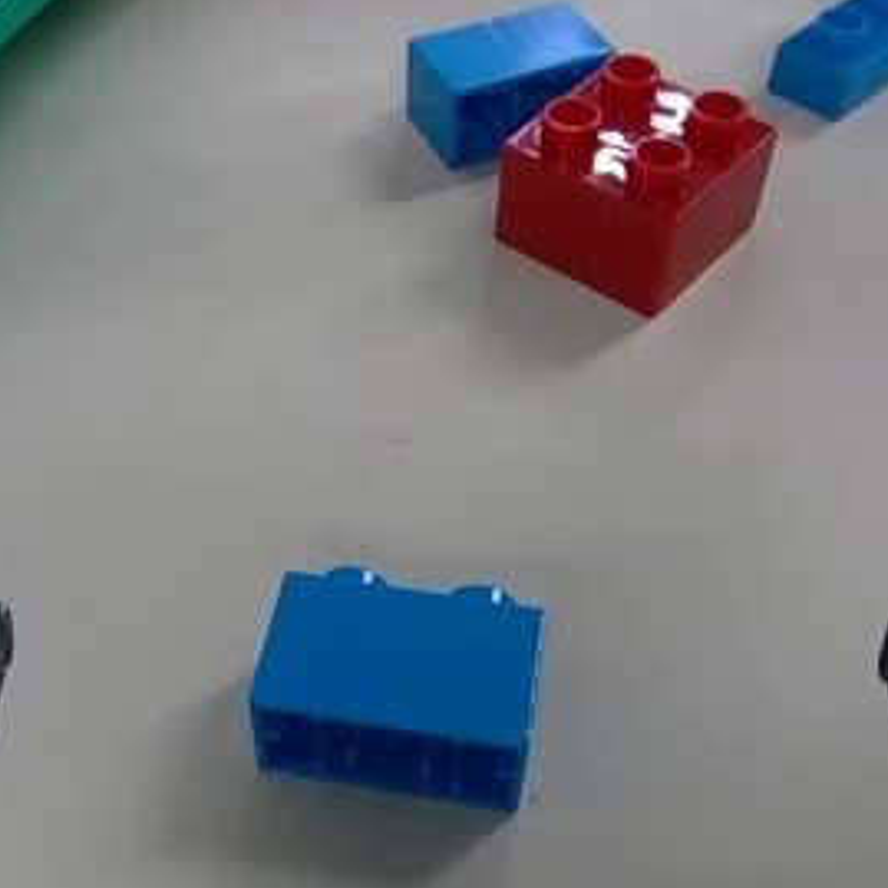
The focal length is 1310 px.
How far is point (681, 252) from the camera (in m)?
0.202
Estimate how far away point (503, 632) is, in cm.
15.1
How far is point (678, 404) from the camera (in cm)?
19.7
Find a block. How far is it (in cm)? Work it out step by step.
Position in the image: (394, 688)
Edge pixels: (262, 660), (535, 706)
Span in the image = sqrt((535 - 262)^2 + (706 - 660)^2) = 277 px
Real span ≈ 3.1 cm
Depth = focal length * real span / span in the image = 1310 * 3.1 / 277 = 14.7 cm
